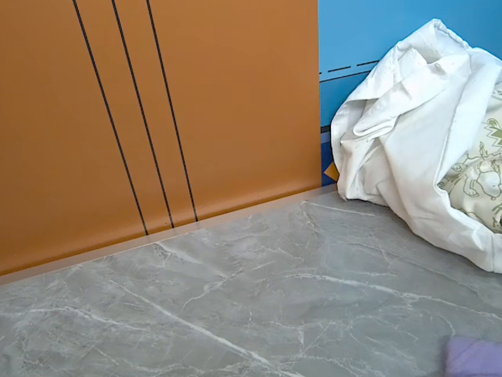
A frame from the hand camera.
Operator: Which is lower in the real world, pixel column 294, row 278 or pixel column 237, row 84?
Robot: pixel column 294, row 278
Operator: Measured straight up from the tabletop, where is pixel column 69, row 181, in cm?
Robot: 8.5
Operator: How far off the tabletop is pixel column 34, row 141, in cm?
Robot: 14.3
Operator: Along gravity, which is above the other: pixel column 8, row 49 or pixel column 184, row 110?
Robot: pixel column 8, row 49
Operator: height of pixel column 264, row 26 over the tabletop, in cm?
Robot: 22.0
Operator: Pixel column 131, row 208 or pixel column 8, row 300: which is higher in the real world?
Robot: pixel column 131, row 208
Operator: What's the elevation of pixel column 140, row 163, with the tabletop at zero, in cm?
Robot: 8.6
